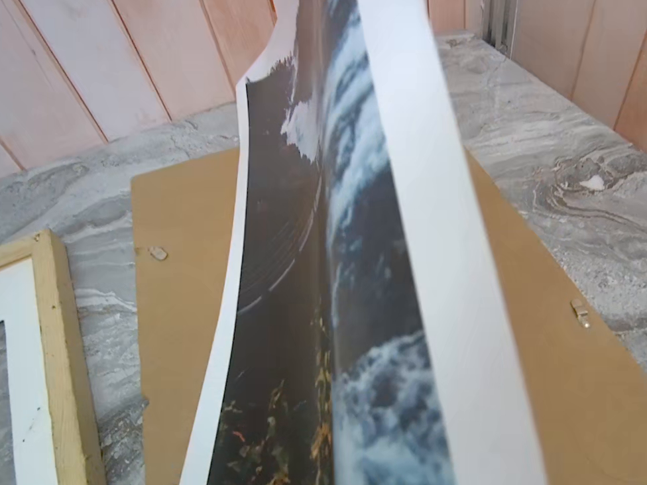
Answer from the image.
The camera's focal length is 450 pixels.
The z-distance from the camera to the spot at x=508, y=20 is 57.3 cm.
The spot at x=207, y=11 lies at roughly 50.1 cm from the camera.
Between the spot at x=83, y=41 and the spot at x=37, y=321, the greater distance from the camera belongs to the spot at x=83, y=41.
Between the spot at x=583, y=316 and the spot at x=61, y=61, the nearer to the camera turns out to be the spot at x=583, y=316.
In this image, the depth of the spot at x=613, y=268 is roughly 29.9 cm.
